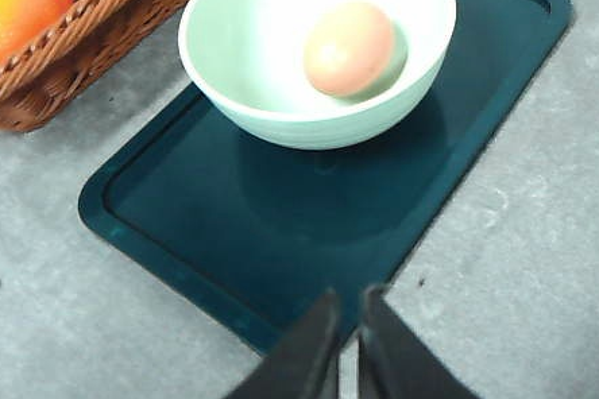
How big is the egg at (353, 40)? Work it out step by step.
True size ≈ 5.2 cm
Edges: (321, 90), (376, 7)
Apparent size = sqrt((376 - 321)^2 + (90 - 7)^2) = 100 px
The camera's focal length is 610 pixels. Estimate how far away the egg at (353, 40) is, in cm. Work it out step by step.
Depth = focal length * true size / apparent size = 610 * 5.2 / 100 = 31.7 cm
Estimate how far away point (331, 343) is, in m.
0.10
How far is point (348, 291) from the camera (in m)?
0.27
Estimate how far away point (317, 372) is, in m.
0.09
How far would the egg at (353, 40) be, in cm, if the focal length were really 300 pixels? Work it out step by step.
Depth = focal length * true size / apparent size = 300 * 5.2 / 100 = 15.6 cm
